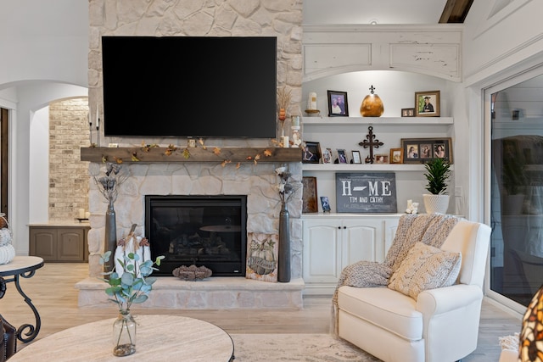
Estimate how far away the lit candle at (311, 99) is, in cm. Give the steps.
Opposite edges: (312, 92), (312, 110)
Actual span ≈ 20.2 cm
Span in pixels = 110 − 92 = 18 px
Focal length ≈ 430 px
Distance = focal length × actual span / span in pixels = 430 × 20.2 / 18 = 482.6 cm
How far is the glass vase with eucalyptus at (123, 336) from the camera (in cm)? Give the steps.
Opposite edges: (124, 310), (124, 356)
Actual span ≈ 22.3 cm
Span in pixels = 356 − 310 = 46 px
Distance = focal length × actual span / span in pixels = 430 × 22.3 / 46 = 208.5 cm
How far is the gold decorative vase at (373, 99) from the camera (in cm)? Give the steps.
Opposite edges: (371, 85), (371, 117)
Actual span ≈ 36.3 cm
Span in pixels = 117 − 85 = 32 px
Distance = focal length × actual span / span in pixels = 430 × 36.3 / 32 = 487.8 cm
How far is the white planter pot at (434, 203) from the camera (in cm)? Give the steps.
Opposite edges: (423, 200), (449, 200)
Actual span ≈ 27.5 cm
Span in pixels = 449 − 423 = 26 px
Distance = focal length × actual span / span in pixels = 430 × 27.5 / 26 = 454.8 cm
